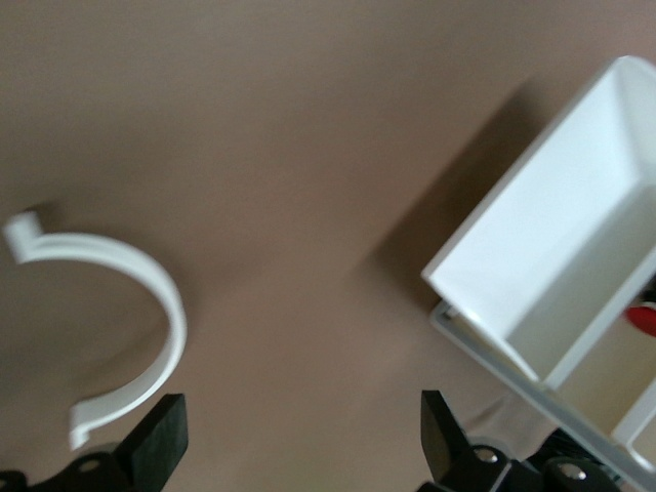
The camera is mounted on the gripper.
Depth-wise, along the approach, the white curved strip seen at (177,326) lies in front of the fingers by six inches.
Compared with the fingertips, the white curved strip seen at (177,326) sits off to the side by five inches to the left.
